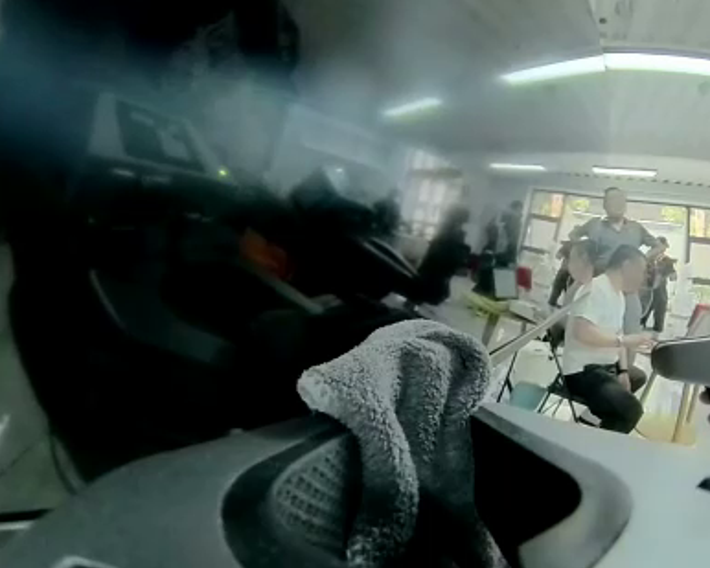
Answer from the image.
Q: hey which is further back, pixel (464, 405) or pixel (609, 375)
A: pixel (609, 375)
Q: By how much does the camera's distance to pixel (523, 399) exceed its distance to pixel (438, 394) (cm)? A rough figure will do. Digits only.
A: 162
Q: What's the depth of pixel (622, 412) in this frame (cm)? A rough figure will do. Digits only.
A: 91
